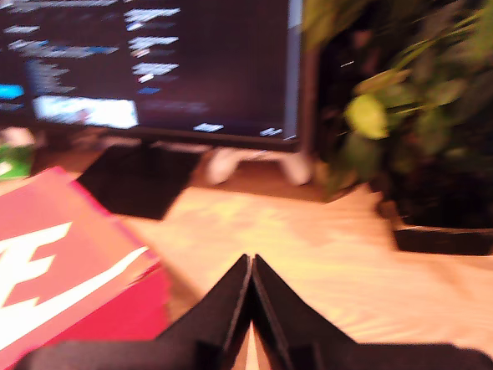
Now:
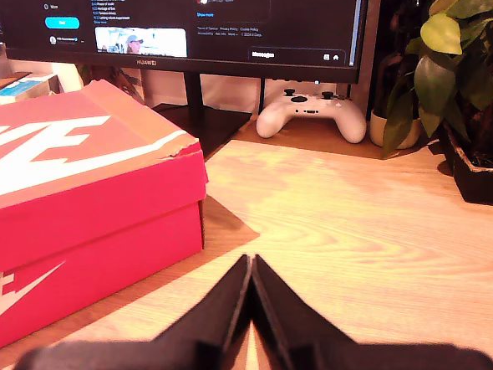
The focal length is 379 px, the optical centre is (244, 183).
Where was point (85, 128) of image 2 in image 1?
[49, 246]
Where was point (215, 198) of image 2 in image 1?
[177, 268]
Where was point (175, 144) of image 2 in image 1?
[137, 266]
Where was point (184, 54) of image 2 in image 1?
[134, 123]
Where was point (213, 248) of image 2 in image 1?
hidden
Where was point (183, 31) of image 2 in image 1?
[131, 102]
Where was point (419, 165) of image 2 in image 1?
[358, 208]
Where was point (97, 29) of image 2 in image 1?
[41, 97]
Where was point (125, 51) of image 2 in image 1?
[73, 120]
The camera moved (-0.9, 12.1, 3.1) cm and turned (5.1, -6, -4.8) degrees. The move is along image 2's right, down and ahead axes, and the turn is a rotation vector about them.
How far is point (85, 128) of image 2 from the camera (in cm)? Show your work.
In image 1: (49, 246)
Lens distortion: small
Without the rotation = (49, 246) rotated by (-5.1, 6, 4.8) degrees = (88, 263)
Disparity in y = 263 - 128 = 135 px
Pixels from centre = 263 - 183 = 80 px
Depth = (focal length · move down - pixels from centre · move ahead) / disparity = (379 · 12.1 - 80 · 3.1) / 135 = (4585.9 - 248) / 135 = 4337.9 / 135 = 32.1 cm
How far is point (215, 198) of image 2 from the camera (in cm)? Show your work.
In image 1: (177, 268)
Lens distortion: small
Without the rotation = (177, 268) rotated by (-5.1, 6, 4.8) degrees = (208, 298)
Disparity in y = 298 - 198 = 100 px
Pixels from centre = 298 - 183 = 115 px
Depth = (focal length · move down - pixels from centre · move ahead) / disparity = (379 · 12.1 - 115 · 3.1) / 100 = (4585.9 - 356.5) / 100 = 4229.4 / 100 = 42.3 cm
